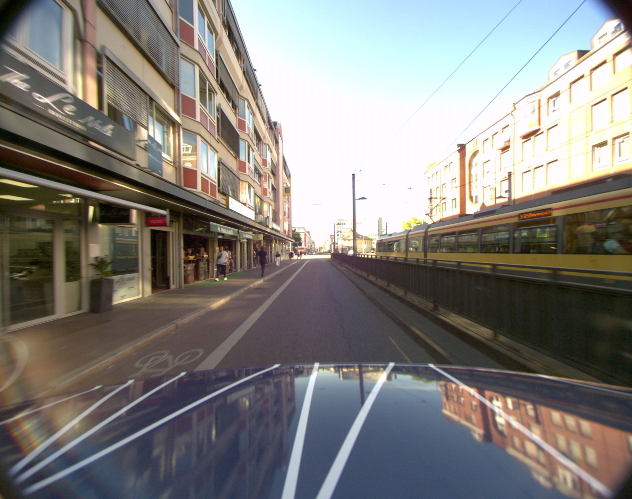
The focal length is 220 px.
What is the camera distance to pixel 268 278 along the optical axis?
13546mm

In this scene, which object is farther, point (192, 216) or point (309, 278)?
point (309, 278)

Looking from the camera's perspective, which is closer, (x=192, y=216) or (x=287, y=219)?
(x=192, y=216)

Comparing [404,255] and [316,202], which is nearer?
[404,255]

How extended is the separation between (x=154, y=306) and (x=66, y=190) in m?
3.50

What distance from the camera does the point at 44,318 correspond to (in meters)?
4.85

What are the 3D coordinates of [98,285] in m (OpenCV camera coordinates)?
(-5.30, 0.81, 5.37)

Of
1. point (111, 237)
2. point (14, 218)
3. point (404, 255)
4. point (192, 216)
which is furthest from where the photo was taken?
point (404, 255)

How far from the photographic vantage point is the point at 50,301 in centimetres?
463

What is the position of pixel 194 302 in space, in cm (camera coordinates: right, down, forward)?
(-397, 162, 716)

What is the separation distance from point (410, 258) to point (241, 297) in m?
15.1

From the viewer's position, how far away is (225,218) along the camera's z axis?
10741mm

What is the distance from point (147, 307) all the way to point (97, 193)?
3.22 metres

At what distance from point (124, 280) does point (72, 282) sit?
1.25 m

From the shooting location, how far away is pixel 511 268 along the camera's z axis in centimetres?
904

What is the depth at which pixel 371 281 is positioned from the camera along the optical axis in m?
8.98

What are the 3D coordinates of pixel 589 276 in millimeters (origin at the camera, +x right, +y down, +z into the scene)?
(7878, 698, 6410)

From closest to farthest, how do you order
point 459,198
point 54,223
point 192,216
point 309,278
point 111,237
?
point 54,223 < point 111,237 < point 192,216 < point 309,278 < point 459,198

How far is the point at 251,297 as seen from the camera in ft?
28.2

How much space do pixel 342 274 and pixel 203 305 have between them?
29.6 feet

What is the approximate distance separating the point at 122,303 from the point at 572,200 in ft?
46.1

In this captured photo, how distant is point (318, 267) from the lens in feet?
68.5

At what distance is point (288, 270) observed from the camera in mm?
19971
